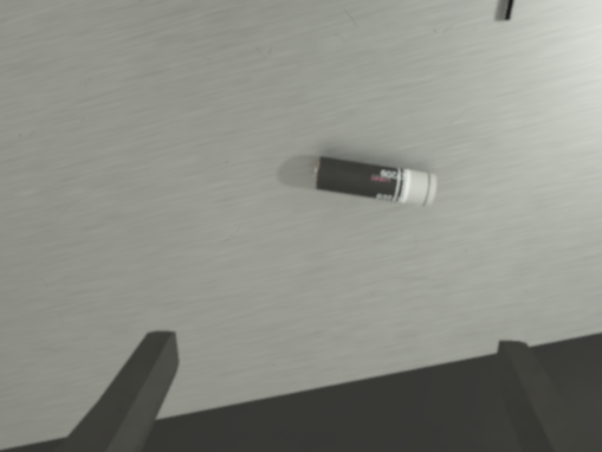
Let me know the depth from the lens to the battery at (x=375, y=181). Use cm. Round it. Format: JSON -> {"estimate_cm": 20}
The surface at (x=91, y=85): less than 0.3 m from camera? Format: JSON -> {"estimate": true}
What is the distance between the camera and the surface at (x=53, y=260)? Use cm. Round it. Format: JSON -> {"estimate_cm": 25}
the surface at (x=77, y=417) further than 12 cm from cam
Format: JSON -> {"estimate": true}
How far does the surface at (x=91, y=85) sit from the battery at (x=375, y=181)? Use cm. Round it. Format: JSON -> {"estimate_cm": 12}
